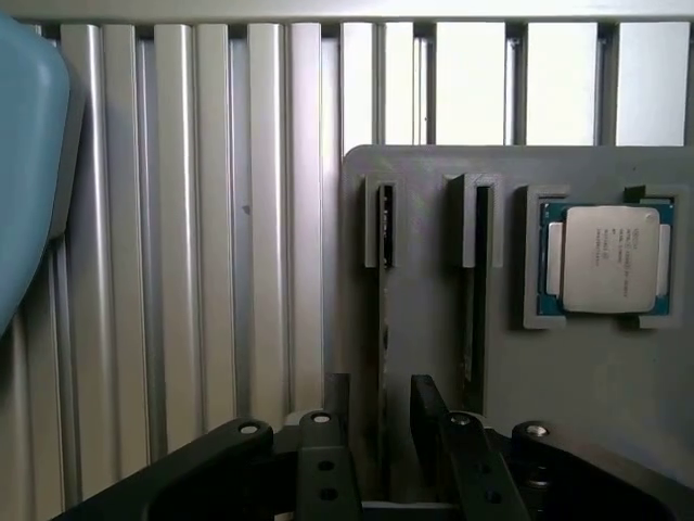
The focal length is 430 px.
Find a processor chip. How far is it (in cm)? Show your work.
Pixel: (611, 241)
Endpoints: (608, 312), (613, 207)
Span in pixels = sqrt((613 - 608)^2 + (312 - 207)^2) = 105 px
True span ≈ 4.2 cm
Depth = focal length * true span / span in pixels = 430 * 4.2 / 105 = 17.2 cm
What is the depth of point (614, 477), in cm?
8.1
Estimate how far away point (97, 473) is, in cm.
19.4
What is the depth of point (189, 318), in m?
0.19
